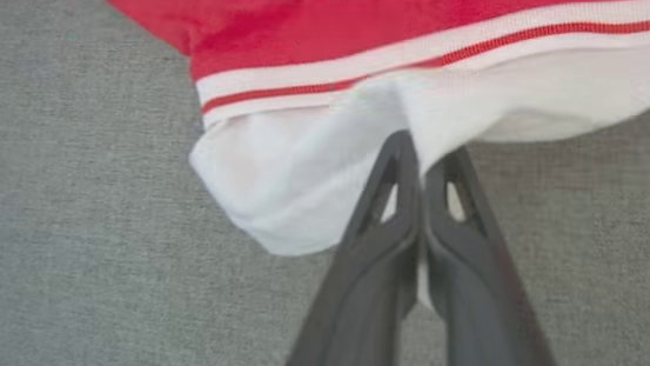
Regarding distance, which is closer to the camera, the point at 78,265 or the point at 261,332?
the point at 261,332

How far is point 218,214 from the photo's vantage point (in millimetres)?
192

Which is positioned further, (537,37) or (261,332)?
(261,332)

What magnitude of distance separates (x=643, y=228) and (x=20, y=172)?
21.0 cm

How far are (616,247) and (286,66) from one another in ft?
0.344

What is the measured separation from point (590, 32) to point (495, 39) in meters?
0.025

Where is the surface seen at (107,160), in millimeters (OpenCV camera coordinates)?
(-72, -9, 213)

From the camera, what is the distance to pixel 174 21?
0.618ft

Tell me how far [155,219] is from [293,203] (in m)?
0.065

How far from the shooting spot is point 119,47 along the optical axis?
0.219 m

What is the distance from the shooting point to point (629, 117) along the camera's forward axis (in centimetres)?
12.8

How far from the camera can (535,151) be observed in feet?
0.491

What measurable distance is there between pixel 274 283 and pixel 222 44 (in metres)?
0.074

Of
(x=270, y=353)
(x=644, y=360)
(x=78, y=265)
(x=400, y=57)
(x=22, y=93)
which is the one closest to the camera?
(x=644, y=360)

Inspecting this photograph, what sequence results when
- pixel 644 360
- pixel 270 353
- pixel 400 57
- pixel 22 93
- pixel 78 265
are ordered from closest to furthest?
1. pixel 644 360
2. pixel 400 57
3. pixel 270 353
4. pixel 78 265
5. pixel 22 93

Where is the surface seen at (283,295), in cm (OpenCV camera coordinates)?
(-1.1, 3.2, 18.1)

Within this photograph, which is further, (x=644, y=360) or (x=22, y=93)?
(x=22, y=93)

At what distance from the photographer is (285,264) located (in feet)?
0.593

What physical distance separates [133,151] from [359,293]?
15.4cm

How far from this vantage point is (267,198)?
16.1cm

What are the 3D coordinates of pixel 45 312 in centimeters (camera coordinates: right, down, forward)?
(-9.1, 4.1, 22.1)

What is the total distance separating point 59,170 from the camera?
0.729 ft

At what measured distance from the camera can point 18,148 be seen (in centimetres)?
23.2
